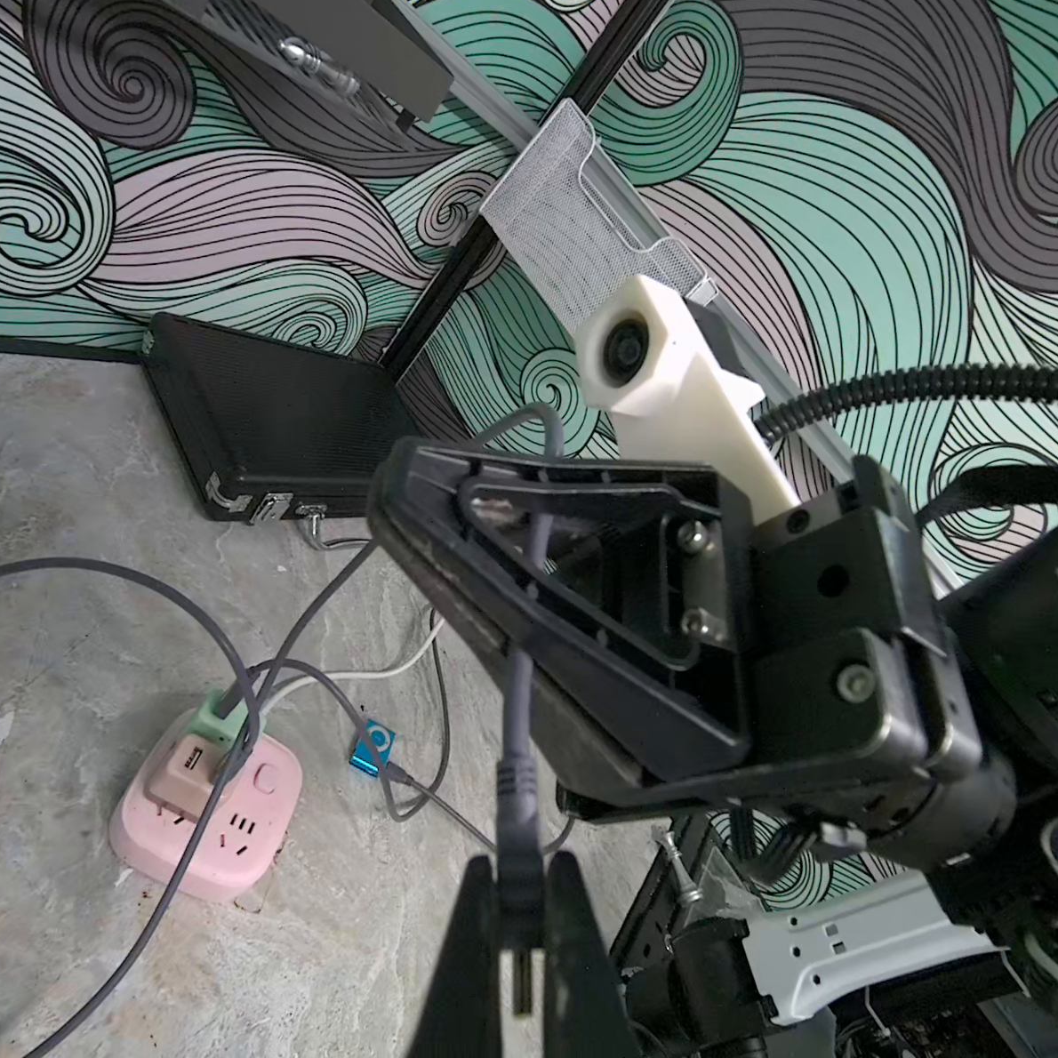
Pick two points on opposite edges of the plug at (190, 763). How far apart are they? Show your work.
True size ≈ 4.5 cm
Edge pixels: (168, 806), (205, 736)
Apparent size = √((205 − 168)² + (806 − 736)²) = 79 px
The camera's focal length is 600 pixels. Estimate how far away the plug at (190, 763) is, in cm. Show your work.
Distance from the camera = focal length × true size / apparent size = 600 × 4.5 / 79 = 34.2 cm
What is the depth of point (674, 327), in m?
0.172
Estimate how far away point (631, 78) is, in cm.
72.0
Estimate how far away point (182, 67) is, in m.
0.481
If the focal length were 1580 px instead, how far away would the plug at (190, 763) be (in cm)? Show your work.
Distance from the camera = focal length × true size / apparent size = 1580 × 4.5 / 79 = 90.0 cm
